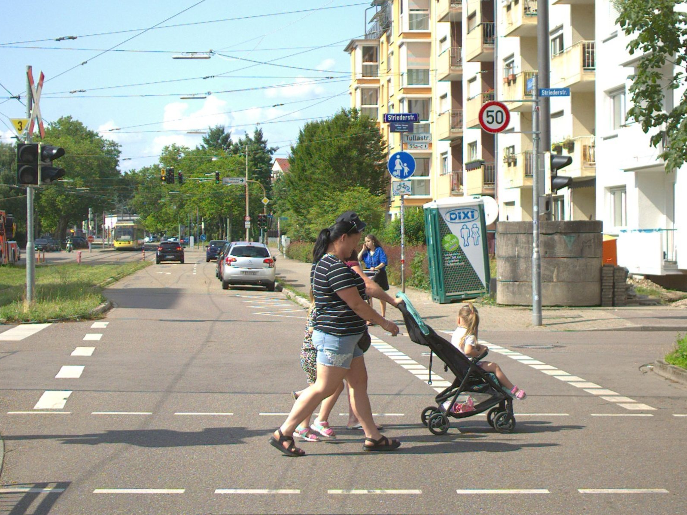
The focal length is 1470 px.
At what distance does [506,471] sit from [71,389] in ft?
20.6

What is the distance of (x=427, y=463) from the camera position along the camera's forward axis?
31.7 feet

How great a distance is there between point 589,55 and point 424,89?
31772 mm

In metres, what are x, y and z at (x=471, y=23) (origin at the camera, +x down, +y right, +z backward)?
(-10.92, 6.02, -69.26)

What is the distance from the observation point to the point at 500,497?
8.40 metres

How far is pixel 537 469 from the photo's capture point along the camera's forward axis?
9527mm

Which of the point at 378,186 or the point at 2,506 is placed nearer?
the point at 2,506

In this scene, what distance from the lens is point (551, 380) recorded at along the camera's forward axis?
16001 millimetres

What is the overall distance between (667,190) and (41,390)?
27537 mm

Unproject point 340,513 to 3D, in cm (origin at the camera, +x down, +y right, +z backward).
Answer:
(137, -2, -795)

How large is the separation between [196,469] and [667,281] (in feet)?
102

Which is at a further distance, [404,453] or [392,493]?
[404,453]

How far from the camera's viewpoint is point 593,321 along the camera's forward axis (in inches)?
1063

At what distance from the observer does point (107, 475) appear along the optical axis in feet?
30.0

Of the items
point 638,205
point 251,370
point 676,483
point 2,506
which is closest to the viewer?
point 2,506

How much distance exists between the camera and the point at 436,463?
967 cm

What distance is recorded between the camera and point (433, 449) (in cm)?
1042

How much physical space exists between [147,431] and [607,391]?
554 centimetres

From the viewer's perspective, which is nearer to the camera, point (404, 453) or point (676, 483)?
point (676, 483)

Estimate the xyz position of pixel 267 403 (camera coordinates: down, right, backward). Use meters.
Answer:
(1.33, -0.69, -13.46)

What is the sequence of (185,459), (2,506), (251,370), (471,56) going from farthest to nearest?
(471,56)
(251,370)
(185,459)
(2,506)

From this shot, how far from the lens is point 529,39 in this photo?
5500cm

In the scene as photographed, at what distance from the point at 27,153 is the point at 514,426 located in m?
17.3
